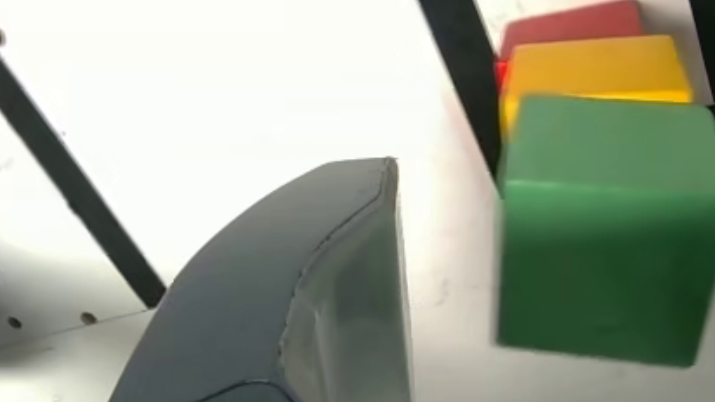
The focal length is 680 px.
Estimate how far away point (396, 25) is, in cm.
23.3
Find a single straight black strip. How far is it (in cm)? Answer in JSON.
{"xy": [49, 151], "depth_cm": 29.8}
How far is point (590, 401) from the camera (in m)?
0.30
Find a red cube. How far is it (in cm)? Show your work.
Location: (573, 26)
Edges: (502, 41), (640, 14)
Apparent size = √((640 - 502)² + (41 - 14)²) = 141 px
Physical size ≈ 4.2 cm
Distance from the camera = focal length × physical size / apparent size = 680 × 4.2 / 141 = 20.3 cm
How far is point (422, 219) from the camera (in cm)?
27.3
